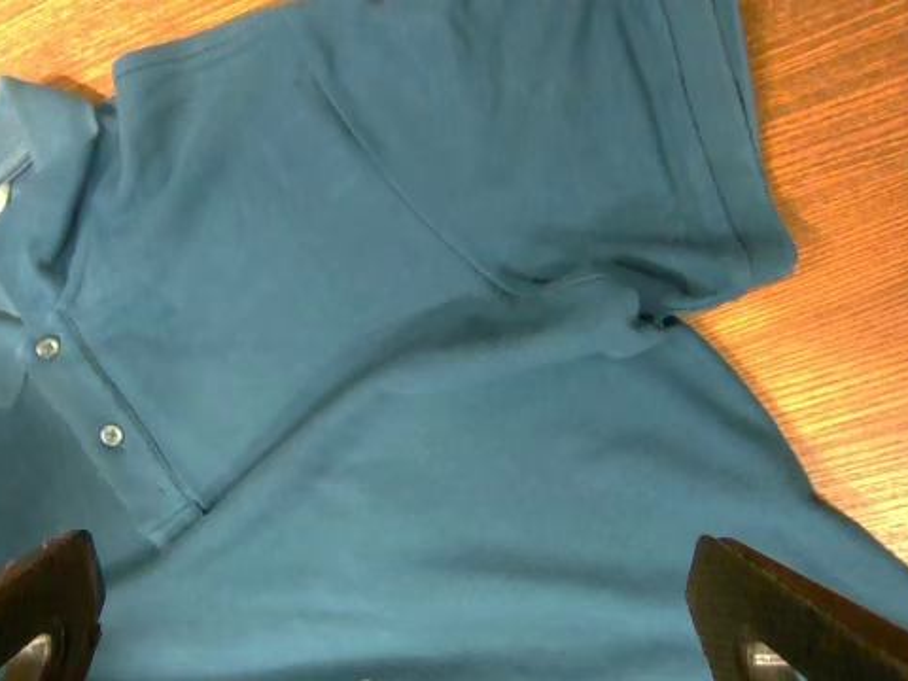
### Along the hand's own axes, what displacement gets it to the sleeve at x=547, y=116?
6.3 centimetres right, then 4.7 centimetres up, then 22.8 centimetres forward.

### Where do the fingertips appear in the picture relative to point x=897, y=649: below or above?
Above.

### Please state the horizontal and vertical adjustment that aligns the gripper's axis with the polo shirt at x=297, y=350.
5.8 centimetres left, then 6.4 centimetres down.

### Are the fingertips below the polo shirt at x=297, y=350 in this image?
Yes.

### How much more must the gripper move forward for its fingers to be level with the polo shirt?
About 20.9 centimetres.

